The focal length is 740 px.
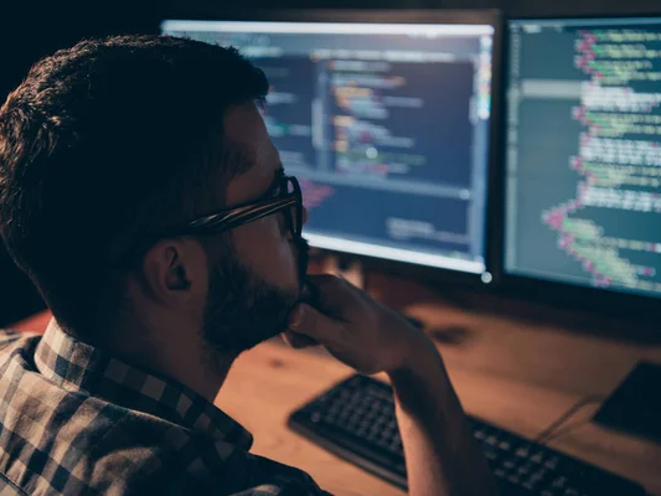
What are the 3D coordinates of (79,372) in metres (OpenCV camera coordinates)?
(-0.25, 0.12, 0.73)

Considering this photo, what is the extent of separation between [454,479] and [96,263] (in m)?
0.50

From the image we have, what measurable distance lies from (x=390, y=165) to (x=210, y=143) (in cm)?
55

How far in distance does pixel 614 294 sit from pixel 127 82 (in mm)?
757

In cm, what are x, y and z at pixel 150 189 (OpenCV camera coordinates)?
(-17, -6, 70)

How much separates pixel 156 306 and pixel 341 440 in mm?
368

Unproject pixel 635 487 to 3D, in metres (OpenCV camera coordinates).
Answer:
(0.36, 0.29, 0.87)

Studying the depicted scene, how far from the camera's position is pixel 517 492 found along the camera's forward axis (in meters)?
0.88

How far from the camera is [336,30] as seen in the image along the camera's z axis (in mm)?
1226

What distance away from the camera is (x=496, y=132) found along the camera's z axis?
1.12 m

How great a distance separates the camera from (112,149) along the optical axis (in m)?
0.67

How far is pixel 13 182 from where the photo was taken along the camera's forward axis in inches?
27.9

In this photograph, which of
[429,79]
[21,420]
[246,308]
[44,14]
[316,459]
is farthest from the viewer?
[44,14]

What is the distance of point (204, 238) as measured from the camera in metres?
0.76

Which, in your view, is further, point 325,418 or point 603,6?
point 603,6

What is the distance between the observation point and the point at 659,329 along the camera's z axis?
128 cm

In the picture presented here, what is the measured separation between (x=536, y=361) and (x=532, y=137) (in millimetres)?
377

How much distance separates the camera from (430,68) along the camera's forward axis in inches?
45.6

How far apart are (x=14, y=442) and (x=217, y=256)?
0.26 metres

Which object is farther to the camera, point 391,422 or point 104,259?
point 391,422

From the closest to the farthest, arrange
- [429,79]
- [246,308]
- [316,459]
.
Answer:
[246,308], [316,459], [429,79]

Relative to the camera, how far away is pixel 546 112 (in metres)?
1.09
